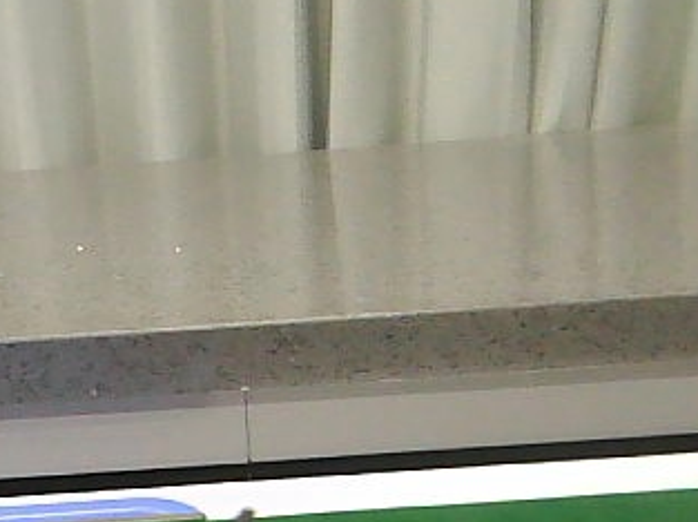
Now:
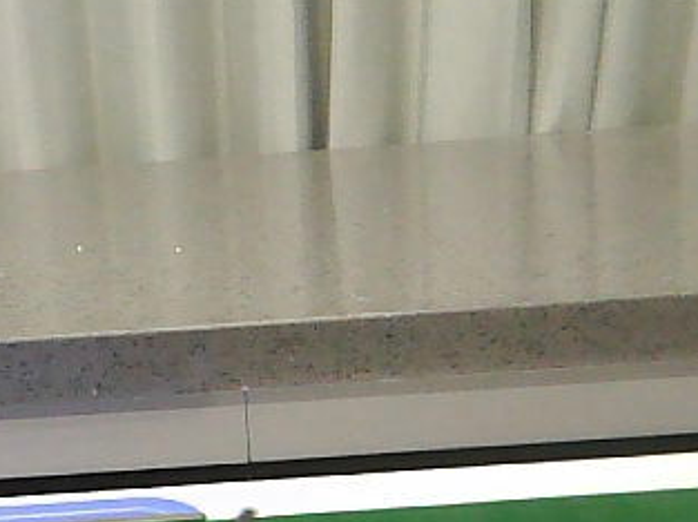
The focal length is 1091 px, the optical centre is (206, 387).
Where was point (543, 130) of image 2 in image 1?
[542, 130]
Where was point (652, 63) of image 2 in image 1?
[652, 64]
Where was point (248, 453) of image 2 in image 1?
[248, 454]
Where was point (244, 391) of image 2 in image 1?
[244, 391]
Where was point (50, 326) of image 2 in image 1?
[50, 326]
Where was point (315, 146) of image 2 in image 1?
[315, 146]
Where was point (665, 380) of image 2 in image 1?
[666, 380]
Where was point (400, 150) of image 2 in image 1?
[400, 150]
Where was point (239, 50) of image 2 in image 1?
[239, 50]
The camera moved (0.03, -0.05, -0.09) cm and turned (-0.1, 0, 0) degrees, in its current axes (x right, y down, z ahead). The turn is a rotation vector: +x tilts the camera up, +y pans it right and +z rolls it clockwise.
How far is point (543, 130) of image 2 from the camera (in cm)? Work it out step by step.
Same point in image 1: (542, 130)
Lens distortion: small
Corrected for the turn = (542, 130) rotated by (0.1, 0, 0) degrees = (542, 128)
Parallax in y = 128 - 130 = -2 px, too small to triangulate
Depth by eye ≈ 114.5 cm
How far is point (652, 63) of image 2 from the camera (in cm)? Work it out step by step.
Same point in image 1: (652, 64)
Lens distortion: small
Corrected for the turn = (652, 64) rotated by (0.1, 0, 0) degrees = (652, 62)
Parallax in y = 62 - 63 = -1 px, too small to triangulate
Depth by eye ≈ 114.2 cm
